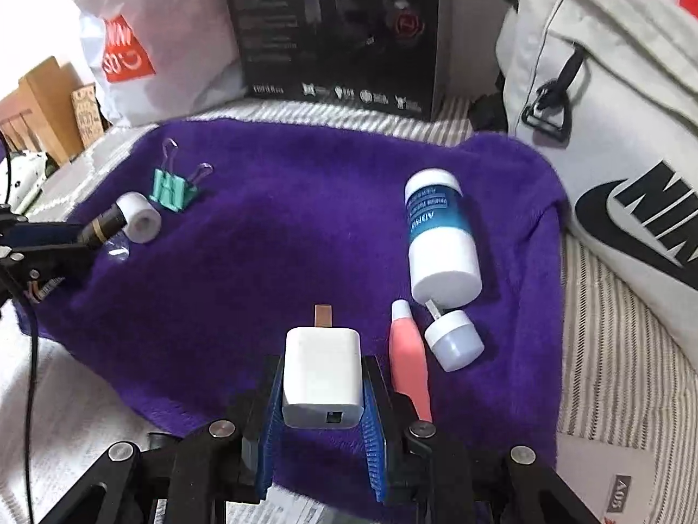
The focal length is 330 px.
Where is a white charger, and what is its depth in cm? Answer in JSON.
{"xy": [322, 378], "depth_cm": 10.2}
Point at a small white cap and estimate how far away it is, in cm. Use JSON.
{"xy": [454, 340], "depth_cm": 13.9}
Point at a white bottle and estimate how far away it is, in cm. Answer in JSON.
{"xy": [441, 237], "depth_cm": 15.4}
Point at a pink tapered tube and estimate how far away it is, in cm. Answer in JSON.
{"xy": [407, 351], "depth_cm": 14.9}
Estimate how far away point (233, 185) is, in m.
0.247
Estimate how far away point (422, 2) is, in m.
0.188
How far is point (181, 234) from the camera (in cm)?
22.4
